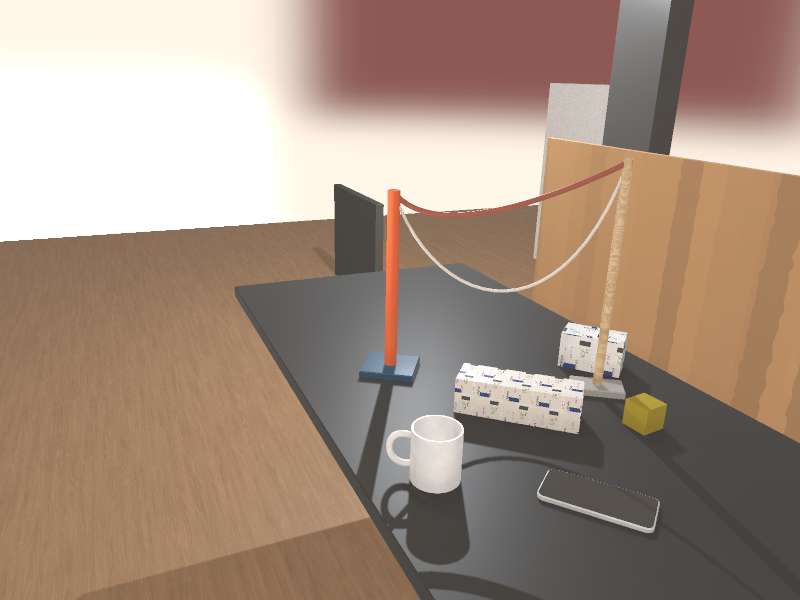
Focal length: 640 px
Q1. So how far away from us is the phone at (600, 500) in this picture? Roughly is fine.
A1. 0.9 m.

Q2. What's the range from the camera to the box at (585, 349)? Roughly is fine.
A2. 1.3 m.

Q3. how far is it the phone at (600, 500) to point (396, 243)
Roughly is fine.
A3. 0.6 m.

Q4. Estimate the camera's range to the cube at (644, 413). Roughly is fine.
A4. 1.1 m.

